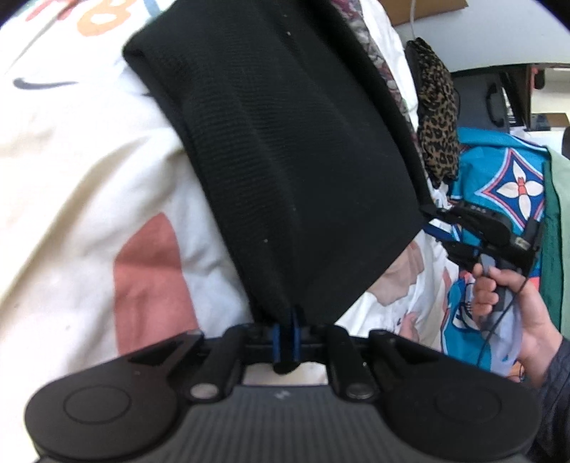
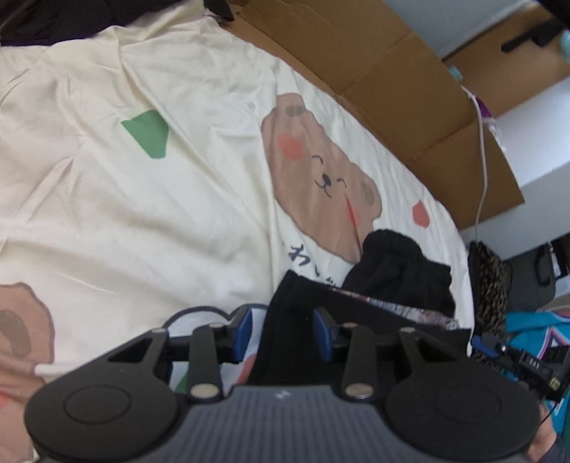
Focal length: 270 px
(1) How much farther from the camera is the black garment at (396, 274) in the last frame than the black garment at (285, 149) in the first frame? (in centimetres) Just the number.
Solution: 9.1
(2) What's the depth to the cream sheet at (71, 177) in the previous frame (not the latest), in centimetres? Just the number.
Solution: 7.3
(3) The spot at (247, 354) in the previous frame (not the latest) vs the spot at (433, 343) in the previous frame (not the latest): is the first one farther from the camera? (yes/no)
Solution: No.
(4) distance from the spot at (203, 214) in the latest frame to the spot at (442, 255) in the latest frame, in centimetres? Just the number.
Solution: 43.8
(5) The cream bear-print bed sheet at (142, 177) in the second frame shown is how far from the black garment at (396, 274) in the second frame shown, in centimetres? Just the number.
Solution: 23.7
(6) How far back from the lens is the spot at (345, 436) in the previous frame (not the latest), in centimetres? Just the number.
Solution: 4.7
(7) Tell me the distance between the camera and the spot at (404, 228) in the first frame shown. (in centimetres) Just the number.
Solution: 25.9
